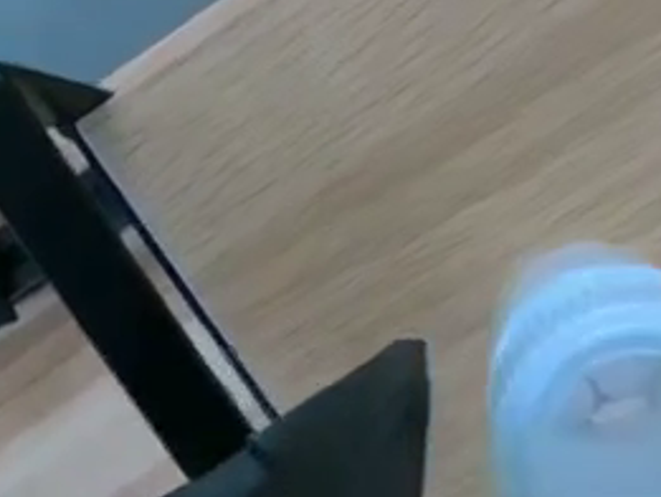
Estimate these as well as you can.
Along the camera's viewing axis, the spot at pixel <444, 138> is 14.0 cm out.
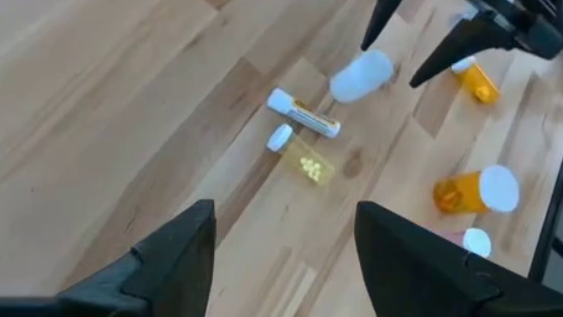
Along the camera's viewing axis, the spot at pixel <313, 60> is 41.3 cm out.
